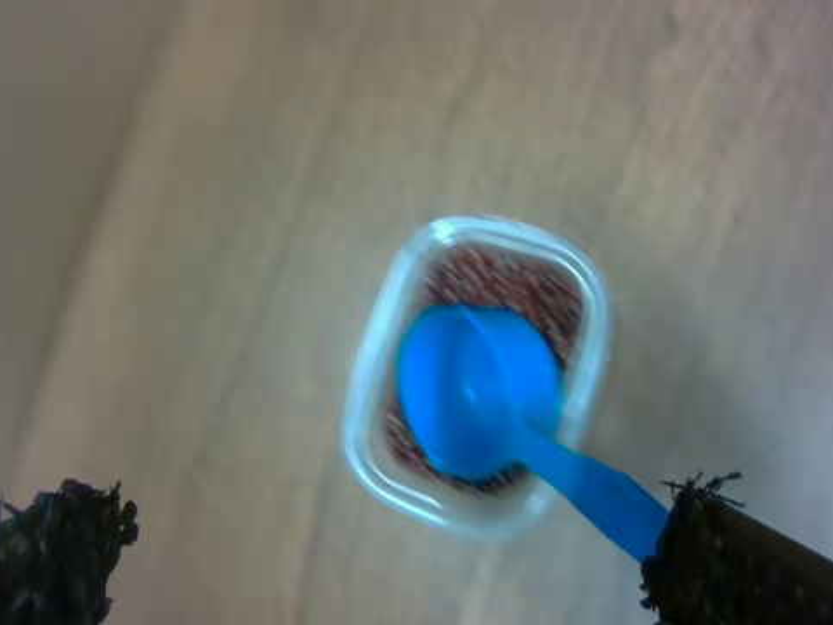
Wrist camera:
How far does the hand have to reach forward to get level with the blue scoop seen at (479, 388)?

I'd say 0.167 m.

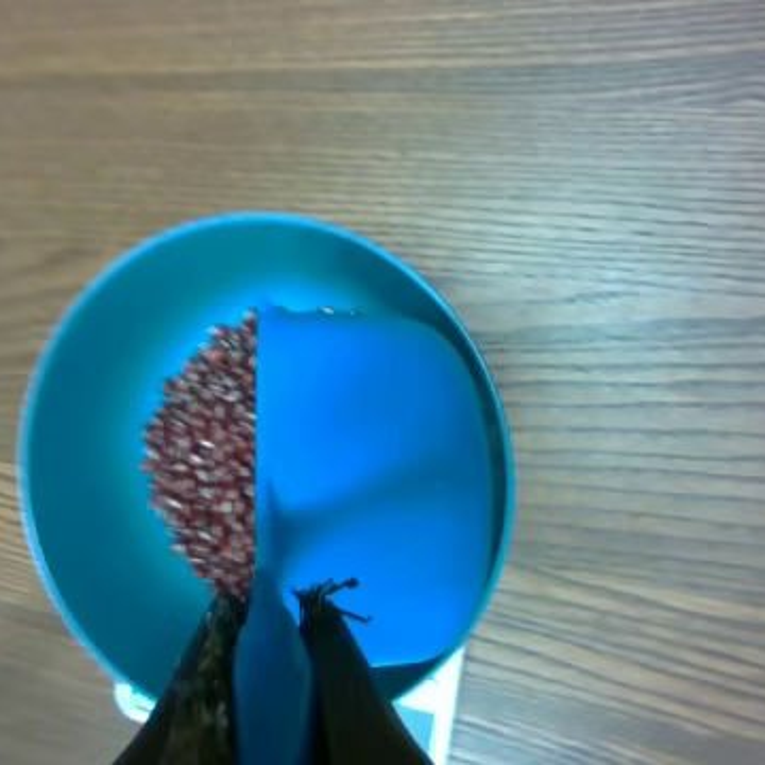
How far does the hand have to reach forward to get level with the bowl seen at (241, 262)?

I'd say 0.175 m.

